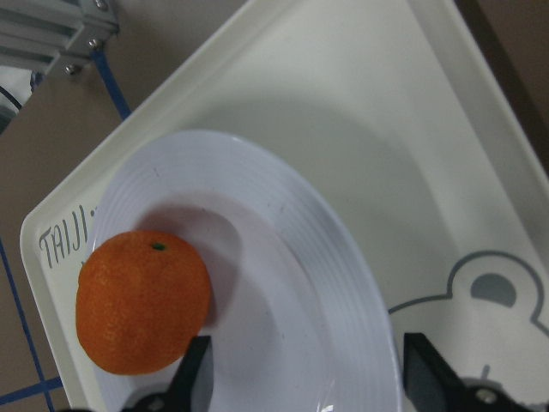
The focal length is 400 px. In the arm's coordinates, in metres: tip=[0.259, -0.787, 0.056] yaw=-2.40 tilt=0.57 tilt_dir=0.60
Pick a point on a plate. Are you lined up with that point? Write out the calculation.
Plate: at (298, 325)
Spot straight below the gripper: (334, 328)
Gap right in the picture ≈ -0.031 m
Gap up in the picture ≈ -0.010 m
Picture right, in the arm's axes = (cos(yaw), sin(yaw)) = (cos(-2.40), sin(-2.40)) = (-0.737, -0.675)
Picture up, in the arm's axes = (-sin(yaw), cos(yaw)) = (0.675, -0.737)
Move = gap right × picture right + gap up × picture up = -0.031 × (-0.737, -0.675) + (-0.010) × (0.675, -0.737) = (0.016, 0.028) m
Target = tip + move = (0.259, -0.787) + (0.016, 0.028) = (0.275, -0.759) m
Distance to move = √(0.016² + 0.028²) = 0.032 m
Lined up (within 0.02 m)? 0.032 ≥ 0.02, so no
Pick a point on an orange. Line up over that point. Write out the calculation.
Orange: at (143, 295)
Spot straight below the gripper: (334, 328)
Gap right in the picture ≈ -0.083 m
Gap up in the picture ≈ 0.015 m
Picture right, in the arm's axes = (cos(yaw), sin(yaw)) = (cos(-2.40), sin(-2.40)) = (-0.737, -0.675)
Picture up, in the arm's axes = (-sin(yaw), cos(yaw)) = (0.675, -0.737)
Move = gap right × picture right + gap up × picture up = -0.083 × (-0.737, -0.675) + 0.015 × (0.675, -0.737) = (0.071, 0.045) m
Target = tip + move = (0.259, -0.787) + (0.071, 0.045) = (0.330, -0.742) m
Distance to move = √(0.071² + 0.045²) = 0.084 m
Lined up already (within 0.02 m)? 0.084 ≥ 0.02, so no
